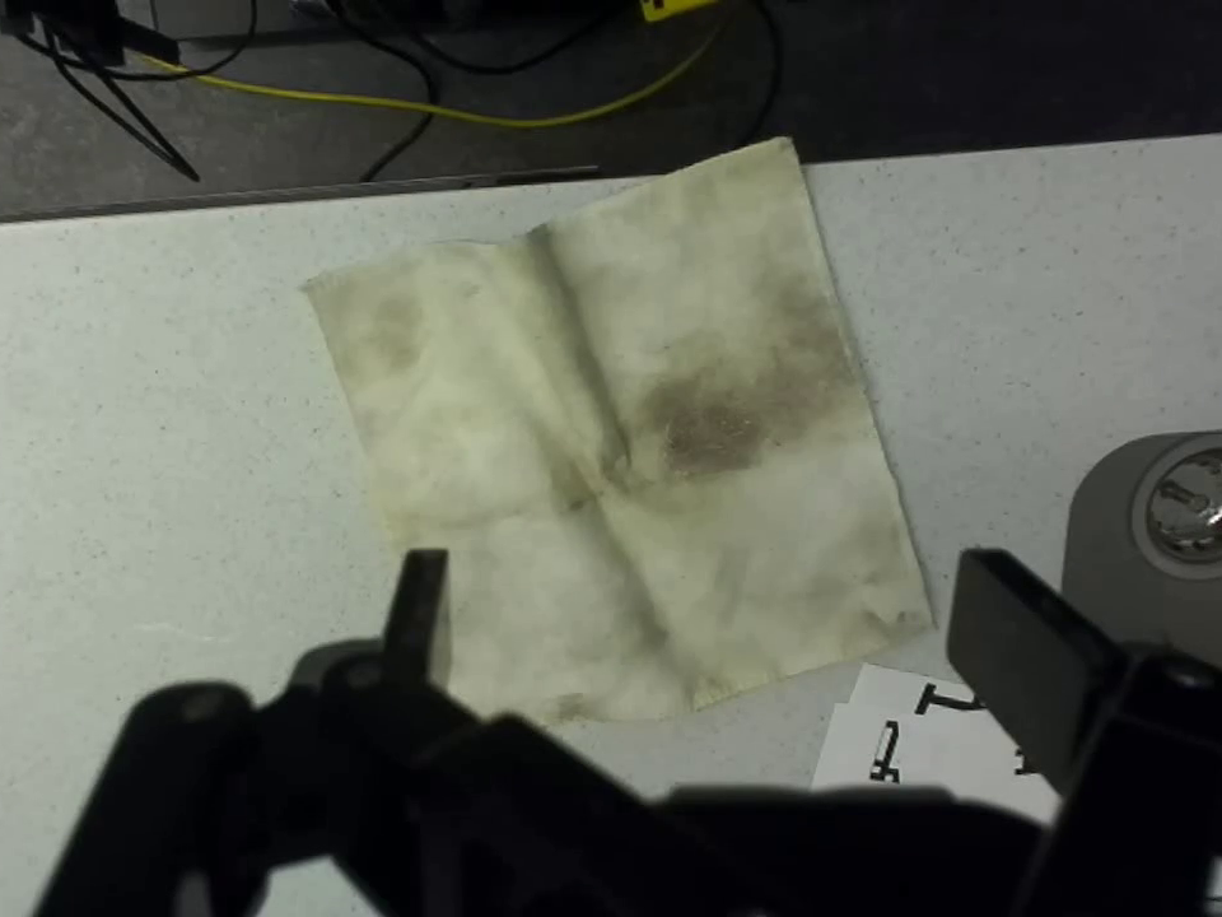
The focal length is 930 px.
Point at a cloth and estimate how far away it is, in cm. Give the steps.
Pixel: (598, 373)
Endpoints: (551, 223), (696, 706)
Size in pixels = √((696 - 551)² + (706 - 223)²) = 504 px
Real size ≈ 28.8 cm
Distance = focal length × real size / size in pixels = 930 × 28.8 / 504 = 53.1 cm
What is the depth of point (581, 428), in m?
0.500
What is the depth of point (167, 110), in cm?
128.8
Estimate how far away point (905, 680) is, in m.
0.551
